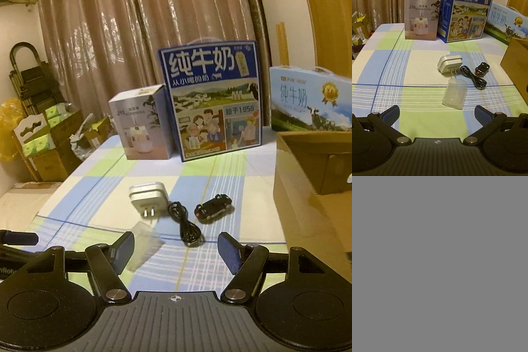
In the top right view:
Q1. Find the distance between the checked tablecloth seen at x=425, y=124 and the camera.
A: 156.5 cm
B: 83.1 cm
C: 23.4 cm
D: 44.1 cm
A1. C

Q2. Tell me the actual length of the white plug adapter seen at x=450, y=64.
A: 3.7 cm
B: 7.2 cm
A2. B

